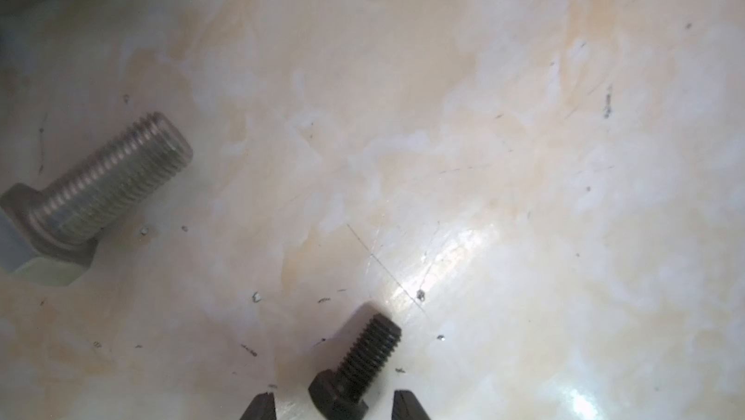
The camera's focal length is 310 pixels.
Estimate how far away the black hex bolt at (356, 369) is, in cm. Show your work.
Actual size ≈ 3.6 cm
Opposite edges: (325, 417), (390, 320)
Size in pixels = √((390 - 325)² + (417 - 320)²) = 117 px
Distance = focal length · actual size / size in pixels = 310 · 3.6 / 117 = 9.5 cm
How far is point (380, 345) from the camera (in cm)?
9.7
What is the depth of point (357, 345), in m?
0.101
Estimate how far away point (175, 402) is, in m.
0.105
